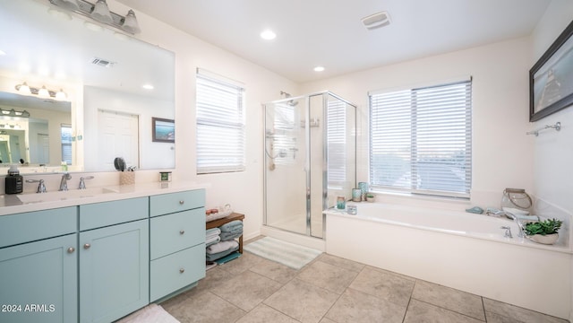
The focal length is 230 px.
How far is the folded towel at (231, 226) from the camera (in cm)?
257.9
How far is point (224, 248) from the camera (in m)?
2.492
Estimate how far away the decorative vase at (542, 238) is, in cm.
175.6
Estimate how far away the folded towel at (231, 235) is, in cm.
258.6
